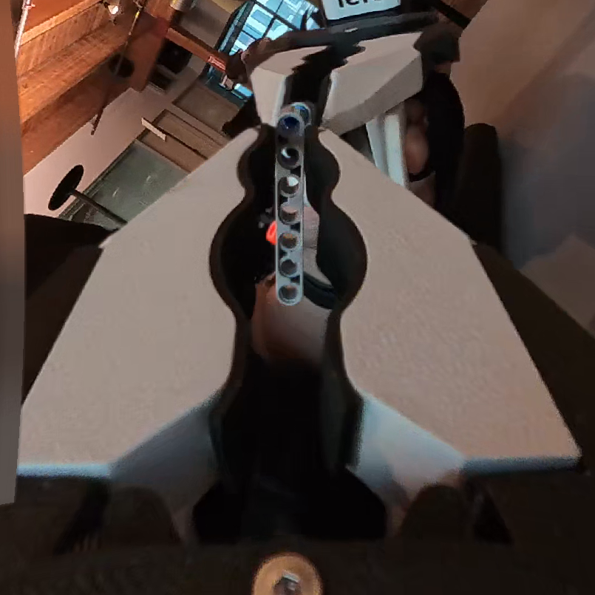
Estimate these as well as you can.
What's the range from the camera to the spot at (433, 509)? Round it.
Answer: approx. 6 centimeters
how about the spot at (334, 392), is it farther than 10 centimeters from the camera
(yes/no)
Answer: no
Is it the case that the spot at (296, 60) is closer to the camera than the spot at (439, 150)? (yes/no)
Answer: yes
